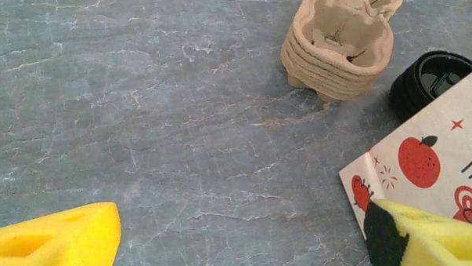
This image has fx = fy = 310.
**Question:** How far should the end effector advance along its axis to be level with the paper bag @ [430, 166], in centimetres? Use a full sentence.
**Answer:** To be level with the paper bag @ [430, 166], the gripper must still advance 9.4 cm.

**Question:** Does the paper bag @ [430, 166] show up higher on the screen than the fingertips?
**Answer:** Yes.

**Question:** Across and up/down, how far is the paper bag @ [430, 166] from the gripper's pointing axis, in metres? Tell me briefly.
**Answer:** It's 0.124 m to the right and 0.052 m down.

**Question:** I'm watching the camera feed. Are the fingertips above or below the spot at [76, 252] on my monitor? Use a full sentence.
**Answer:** In the picture, the fingertips are above the spot at [76, 252].

